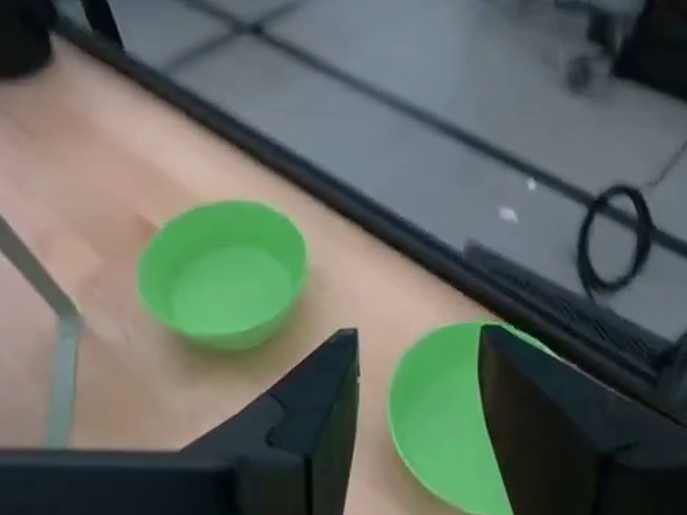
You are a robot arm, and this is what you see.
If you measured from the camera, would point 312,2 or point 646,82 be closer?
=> point 646,82
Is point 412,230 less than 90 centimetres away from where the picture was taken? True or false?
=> True
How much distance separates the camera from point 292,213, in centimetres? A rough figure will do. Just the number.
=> 45
